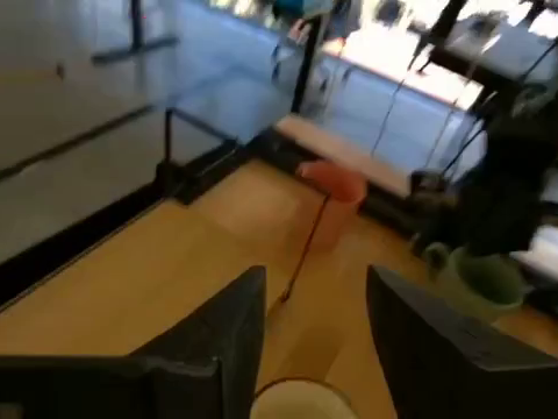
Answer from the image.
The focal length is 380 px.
[request] The gripper stays where it is. In which sideways direction in the picture should the green mug located at column 494, row 277 be moved to line up with it? Answer in JSON.
[reply] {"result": "left"}
[request] From the camera's view, is the handle located at column 435, row 255 positioned to the right of the gripper? Answer in JSON.
[reply] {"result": true}
